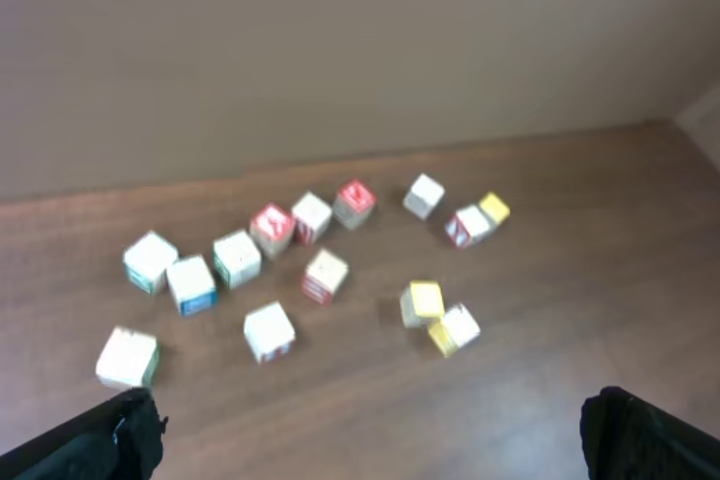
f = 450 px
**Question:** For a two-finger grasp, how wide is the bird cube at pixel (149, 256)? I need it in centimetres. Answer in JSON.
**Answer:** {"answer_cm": 3.5}

